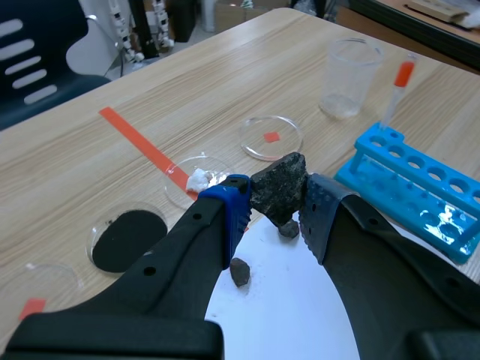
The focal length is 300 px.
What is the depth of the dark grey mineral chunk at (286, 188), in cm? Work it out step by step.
Physical span ≈ 2.7 cm
Endpoints: (254, 208), (307, 176)
Span in the image = √((307 − 254)² + (208 − 176)²) = 62 px
Distance = focal length × physical span / span in the image = 300 × 2.7 / 62 = 13.1 cm
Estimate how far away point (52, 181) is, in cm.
38.2
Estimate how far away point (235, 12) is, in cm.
206.8
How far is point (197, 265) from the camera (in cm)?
9.1
